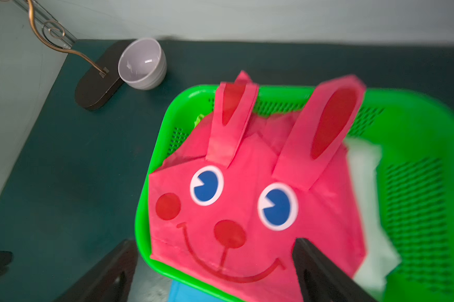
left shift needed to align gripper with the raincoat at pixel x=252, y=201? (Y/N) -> N
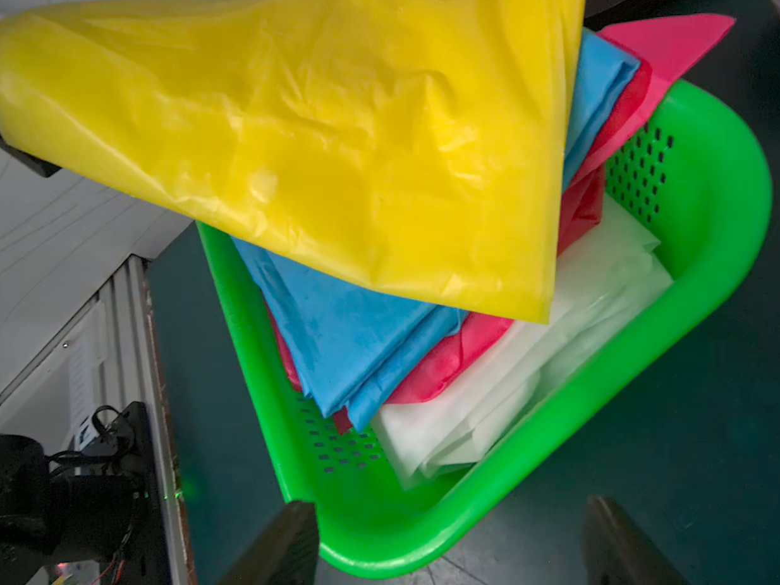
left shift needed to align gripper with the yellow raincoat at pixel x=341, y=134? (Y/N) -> Y
